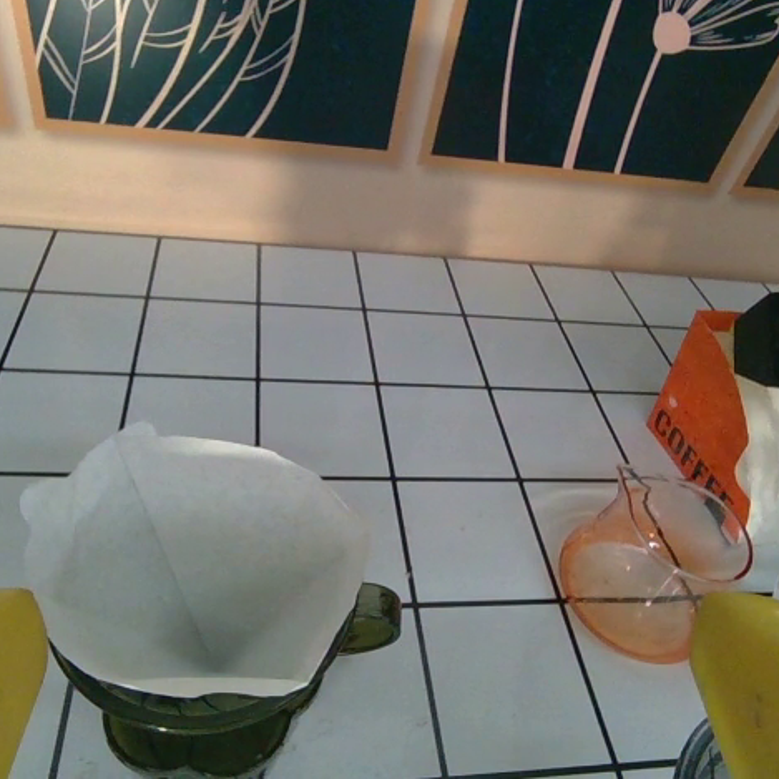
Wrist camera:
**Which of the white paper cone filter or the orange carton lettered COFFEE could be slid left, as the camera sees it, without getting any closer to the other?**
the white paper cone filter

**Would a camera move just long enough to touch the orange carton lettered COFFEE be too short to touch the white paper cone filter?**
no

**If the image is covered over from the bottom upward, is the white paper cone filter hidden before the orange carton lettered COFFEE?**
yes

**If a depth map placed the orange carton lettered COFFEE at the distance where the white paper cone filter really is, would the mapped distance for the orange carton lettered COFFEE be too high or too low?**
too low

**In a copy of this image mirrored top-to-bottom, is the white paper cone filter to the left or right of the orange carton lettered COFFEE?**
left

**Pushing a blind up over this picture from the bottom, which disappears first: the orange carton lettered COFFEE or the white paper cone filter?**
the white paper cone filter

